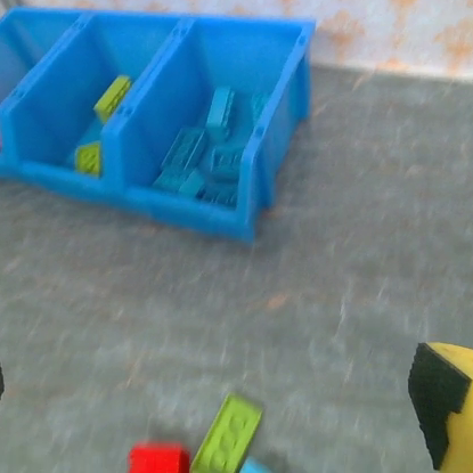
move to the lime green lego at x=225, y=447 in tool frame: Right by 1.7 centimetres, down by 26.1 centimetres and forward by 16.0 centimetres
